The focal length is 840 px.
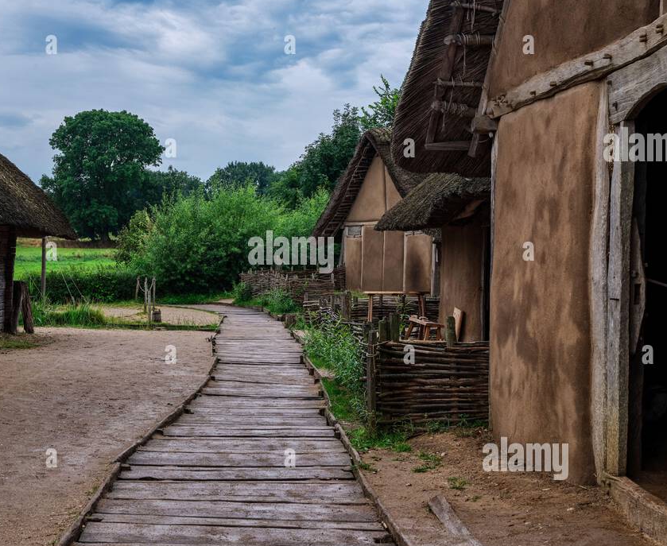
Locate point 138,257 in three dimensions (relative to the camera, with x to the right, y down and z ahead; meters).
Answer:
(-7.87, -0.61, 33.60)

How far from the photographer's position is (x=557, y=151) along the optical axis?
659 cm

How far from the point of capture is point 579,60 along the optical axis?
20.3 feet

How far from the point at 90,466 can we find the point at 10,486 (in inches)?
34.2

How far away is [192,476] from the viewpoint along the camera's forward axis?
6975mm

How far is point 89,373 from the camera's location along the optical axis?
13.4 meters

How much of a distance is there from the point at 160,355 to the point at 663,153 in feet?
39.5

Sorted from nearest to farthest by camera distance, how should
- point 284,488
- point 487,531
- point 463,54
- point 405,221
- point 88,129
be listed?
point 487,531, point 284,488, point 463,54, point 405,221, point 88,129

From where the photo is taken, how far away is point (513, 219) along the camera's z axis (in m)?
7.50

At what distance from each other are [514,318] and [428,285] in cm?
1405

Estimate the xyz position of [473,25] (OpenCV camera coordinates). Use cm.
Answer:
(134, -237, 817)

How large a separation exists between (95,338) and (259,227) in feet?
48.6

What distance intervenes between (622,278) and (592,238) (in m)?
0.47

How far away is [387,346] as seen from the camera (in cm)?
853

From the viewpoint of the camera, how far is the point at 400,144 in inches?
363

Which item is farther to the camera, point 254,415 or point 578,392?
point 254,415

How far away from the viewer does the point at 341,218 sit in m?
26.2

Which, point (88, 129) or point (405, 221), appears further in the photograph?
point (88, 129)

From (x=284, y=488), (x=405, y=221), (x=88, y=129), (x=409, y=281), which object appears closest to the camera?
(x=284, y=488)

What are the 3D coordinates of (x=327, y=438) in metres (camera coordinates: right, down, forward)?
(-0.06, 1.72, 8.69)

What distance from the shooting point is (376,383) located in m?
8.61

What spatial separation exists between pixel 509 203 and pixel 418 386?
219 cm

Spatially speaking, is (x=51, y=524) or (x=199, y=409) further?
(x=199, y=409)
